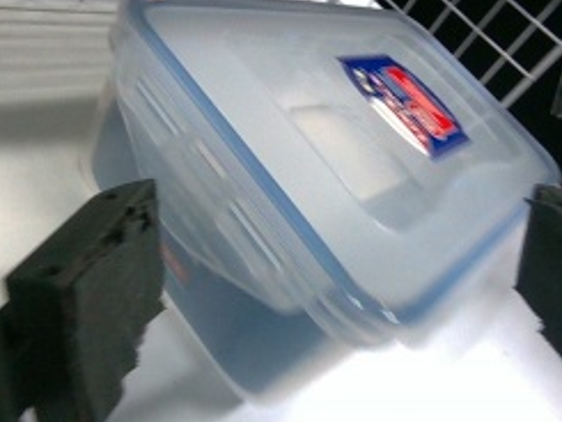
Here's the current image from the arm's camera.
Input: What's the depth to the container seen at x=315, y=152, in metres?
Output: 0.148m
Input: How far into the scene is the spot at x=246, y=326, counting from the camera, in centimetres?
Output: 14.9cm
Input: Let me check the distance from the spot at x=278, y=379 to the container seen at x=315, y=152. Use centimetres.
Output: 7.2cm
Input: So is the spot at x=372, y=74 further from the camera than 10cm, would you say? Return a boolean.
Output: true
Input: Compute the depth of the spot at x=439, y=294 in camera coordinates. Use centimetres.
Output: 14.1cm
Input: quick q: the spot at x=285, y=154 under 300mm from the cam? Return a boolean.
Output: true
